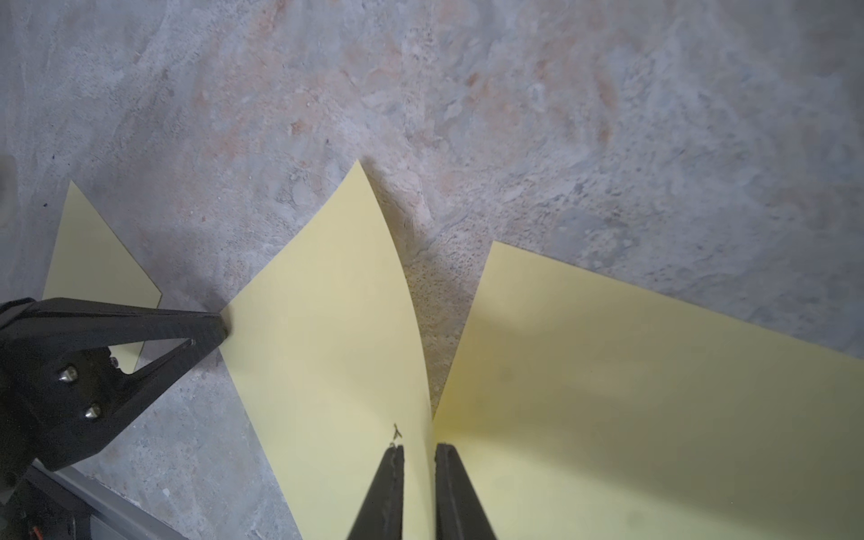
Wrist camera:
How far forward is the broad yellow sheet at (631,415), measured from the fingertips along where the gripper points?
Approx. 1.8 centimeters.
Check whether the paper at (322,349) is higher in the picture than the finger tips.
Yes.
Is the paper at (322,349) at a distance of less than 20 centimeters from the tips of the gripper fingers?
Yes.
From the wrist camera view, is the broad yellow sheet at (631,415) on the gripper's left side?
No.
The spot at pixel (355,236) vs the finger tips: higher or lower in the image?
Higher.
